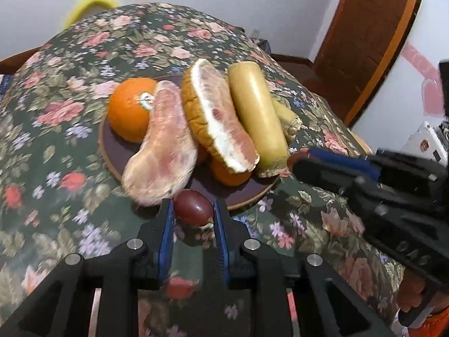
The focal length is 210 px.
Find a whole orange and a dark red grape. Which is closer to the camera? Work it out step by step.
Whole orange: at (131, 108), depth ≈ 16.4 cm
Dark red grape: at (194, 207), depth ≈ 11.4 cm
Depths: 11.4 < 16.4
Answer: dark red grape
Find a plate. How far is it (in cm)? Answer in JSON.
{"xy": [109, 151], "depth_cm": 17.9}
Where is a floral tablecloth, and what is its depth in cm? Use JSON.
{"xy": [26, 151], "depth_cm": 16.0}
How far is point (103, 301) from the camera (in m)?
0.05
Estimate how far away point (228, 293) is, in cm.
12.1
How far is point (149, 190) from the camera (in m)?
0.13
